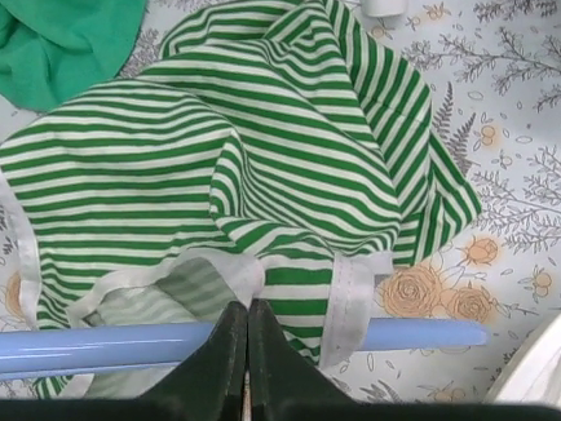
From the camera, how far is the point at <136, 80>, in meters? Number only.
0.323

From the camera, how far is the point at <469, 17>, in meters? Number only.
0.376

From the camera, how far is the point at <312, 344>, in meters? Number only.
0.178

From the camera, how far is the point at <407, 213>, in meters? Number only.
0.324

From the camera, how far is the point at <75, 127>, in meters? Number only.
0.302

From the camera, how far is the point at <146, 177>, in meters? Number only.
0.302

